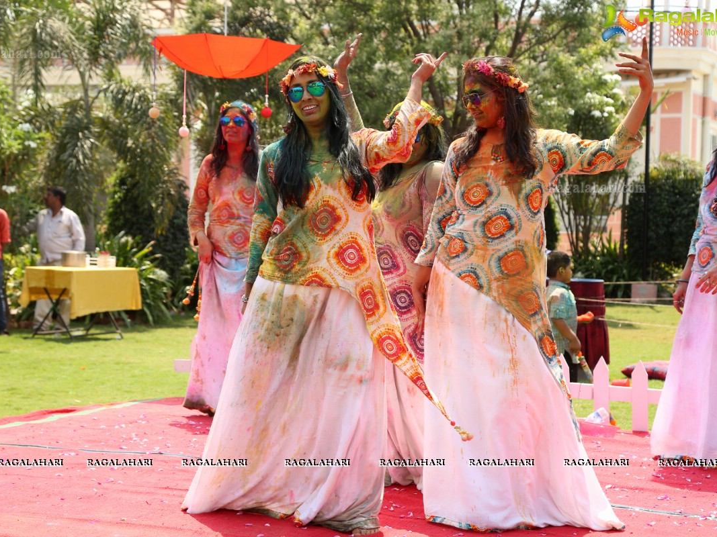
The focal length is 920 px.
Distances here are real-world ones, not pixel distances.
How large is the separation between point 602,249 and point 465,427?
56.2 ft

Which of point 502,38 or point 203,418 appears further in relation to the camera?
point 502,38

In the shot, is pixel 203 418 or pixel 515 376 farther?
pixel 203 418

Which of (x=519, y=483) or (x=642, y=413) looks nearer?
(x=519, y=483)

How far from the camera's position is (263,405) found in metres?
3.97

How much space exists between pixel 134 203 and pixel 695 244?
11.4 m

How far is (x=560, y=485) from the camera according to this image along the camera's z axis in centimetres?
395

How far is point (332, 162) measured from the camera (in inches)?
158

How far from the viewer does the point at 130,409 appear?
6.87m

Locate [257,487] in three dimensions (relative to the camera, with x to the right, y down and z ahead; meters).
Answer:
(-0.44, 0.95, 3.99)

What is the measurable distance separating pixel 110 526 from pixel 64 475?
104cm

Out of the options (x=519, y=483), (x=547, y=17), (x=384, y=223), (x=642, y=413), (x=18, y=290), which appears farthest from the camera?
(x=547, y=17)

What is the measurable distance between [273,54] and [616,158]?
5.85 meters

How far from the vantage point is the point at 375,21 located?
16.0m

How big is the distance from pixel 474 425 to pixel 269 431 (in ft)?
2.91

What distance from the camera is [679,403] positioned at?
17.9ft

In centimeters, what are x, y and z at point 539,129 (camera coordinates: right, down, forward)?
(83, -64, 423)

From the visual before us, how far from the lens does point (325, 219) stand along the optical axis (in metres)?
4.00

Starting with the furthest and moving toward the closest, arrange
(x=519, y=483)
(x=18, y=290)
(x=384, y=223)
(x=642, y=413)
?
1. (x=18, y=290)
2. (x=642, y=413)
3. (x=384, y=223)
4. (x=519, y=483)

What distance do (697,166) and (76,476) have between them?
19780 millimetres

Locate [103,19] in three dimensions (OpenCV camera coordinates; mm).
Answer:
(-4065, -3973, 14663)

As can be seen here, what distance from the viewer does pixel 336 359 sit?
12.8 feet

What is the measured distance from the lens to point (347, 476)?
12.6 feet
